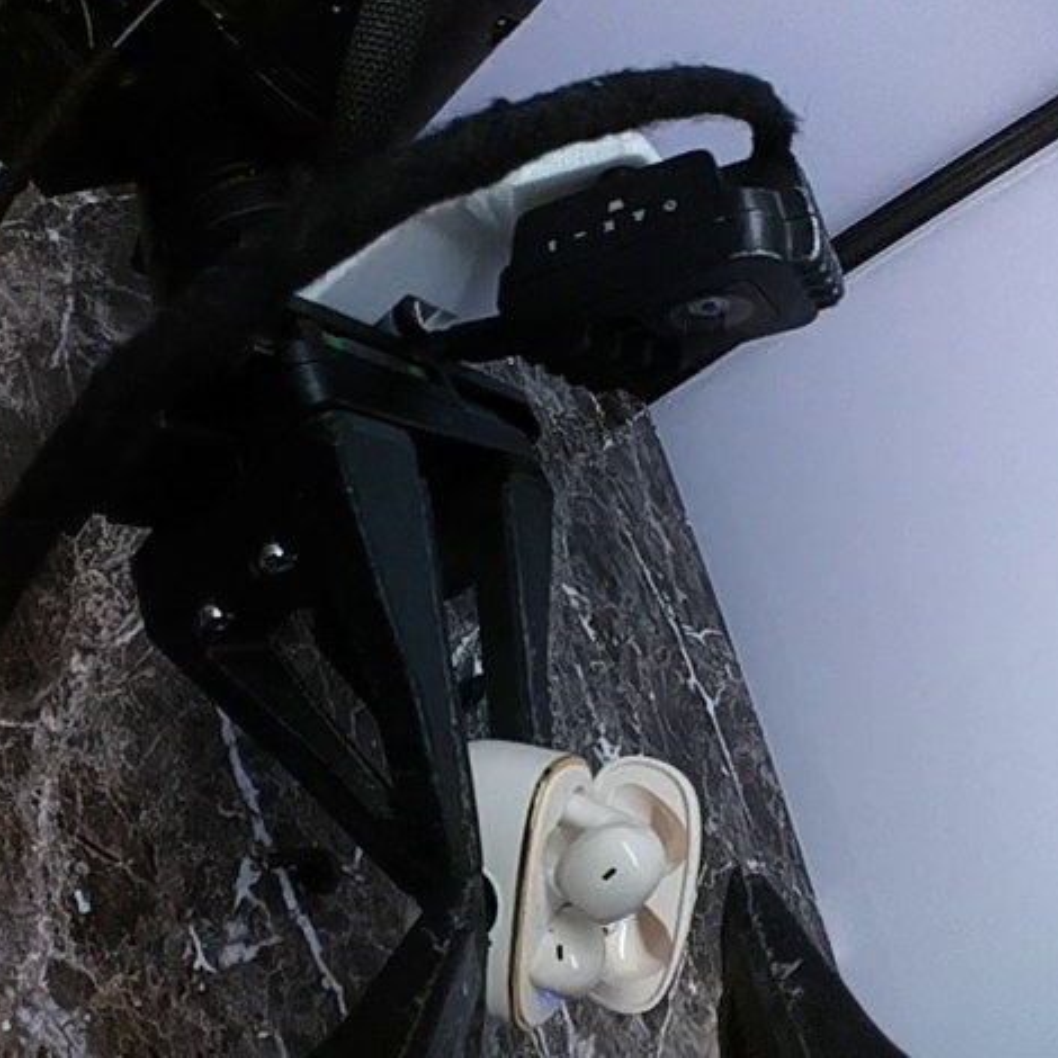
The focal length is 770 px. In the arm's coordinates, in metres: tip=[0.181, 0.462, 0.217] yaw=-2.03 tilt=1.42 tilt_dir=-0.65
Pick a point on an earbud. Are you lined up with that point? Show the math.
Earbud: at (566, 969)
Where the gripper would land if it went straight down: (104, 998)
Offset right in the picture ≈ 0.020 m
Offset up in the picture ≈ 0.001 m
Picture right, in the arm's axes = (cos(yaw), sin(yaw)) = (cos(-2.03), sin(-2.03)) = (-0.443, -0.896)
Picture up, in the arm's axes = (-sin(yaw), cos(yaw)) = (0.896, -0.443)
Move = offset right × picture right + offset up × picture up = 0.020 × (-0.443, -0.896) + 0.001 × (0.896, -0.443) = (-0.008, -0.018) m
Goal = tip + move = (0.181, 0.462) + (-0.008, -0.018) = (0.173, 0.444) m
Length of the move = √((-0.008)² + (-0.018)²) = 0.01970 m
Lined up (within 0.02 m)? 0.01970 < 0.02, so yes
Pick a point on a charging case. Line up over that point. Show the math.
Charging case: at (525, 786)
Where the gripper would land if it went straight down: (104, 998)
Offset right in the picture ≈ 0.000 m
Offset up in the picture ≈ 0.025 m
Picture right, in the arm's axes = (cos(yaw), sin(yaw)) = (cos(-2.03), sin(-2.03)) = (-0.443, -0.896)
Picture up, in the arm's axes = (-sin(yaw), cos(yaw)) = (0.896, -0.443)
Move = offset right × picture right + offset up × picture up = 0.000 × (-0.443, -0.896) + 0.025 × (0.896, -0.443) = (0.022, -0.011) m
Goal = tip + move = (0.181, 0.462) + (0.022, -0.011) = (0.203, 0.451) m
Length of the move = √(0.022² + (-0.011)²) = 0.025 m
Lined up to begin with (within 0.02 m)? 0.025 ≥ 0.02, so no
